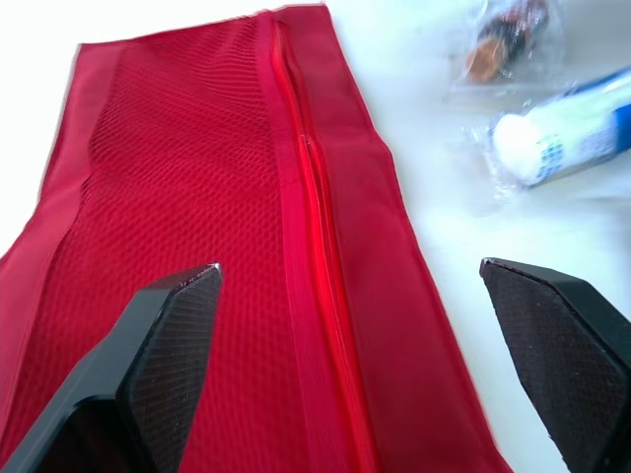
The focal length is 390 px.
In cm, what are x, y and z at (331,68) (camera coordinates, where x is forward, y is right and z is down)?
(22.2, 0.9, -9.7)

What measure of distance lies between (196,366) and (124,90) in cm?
20.9

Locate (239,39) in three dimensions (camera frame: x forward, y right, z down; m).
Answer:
(0.242, -0.049, -0.124)

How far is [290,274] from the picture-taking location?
152 mm

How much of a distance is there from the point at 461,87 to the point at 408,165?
62mm

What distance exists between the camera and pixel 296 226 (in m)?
0.16

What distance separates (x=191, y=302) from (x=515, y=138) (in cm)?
15.5

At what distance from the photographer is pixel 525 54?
0.21m

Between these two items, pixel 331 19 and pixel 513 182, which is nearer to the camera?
pixel 513 182

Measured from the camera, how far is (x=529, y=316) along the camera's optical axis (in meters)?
0.08

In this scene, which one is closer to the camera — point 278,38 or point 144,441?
point 144,441

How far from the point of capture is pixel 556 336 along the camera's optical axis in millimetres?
70

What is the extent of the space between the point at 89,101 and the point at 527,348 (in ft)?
0.84

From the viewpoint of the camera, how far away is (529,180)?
0.17 meters

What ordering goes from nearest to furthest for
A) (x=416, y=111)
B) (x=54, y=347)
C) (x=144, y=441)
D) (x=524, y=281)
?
(x=144, y=441) < (x=524, y=281) < (x=54, y=347) < (x=416, y=111)

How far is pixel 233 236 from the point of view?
0.550ft

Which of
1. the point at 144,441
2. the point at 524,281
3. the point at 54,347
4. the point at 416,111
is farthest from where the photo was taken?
the point at 416,111

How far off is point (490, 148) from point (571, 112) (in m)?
0.04

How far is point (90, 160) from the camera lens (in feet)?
0.66

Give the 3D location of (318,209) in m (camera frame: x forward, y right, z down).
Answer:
(0.164, 0.001, -0.011)

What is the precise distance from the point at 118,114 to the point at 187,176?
72 mm

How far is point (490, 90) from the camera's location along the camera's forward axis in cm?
20.2
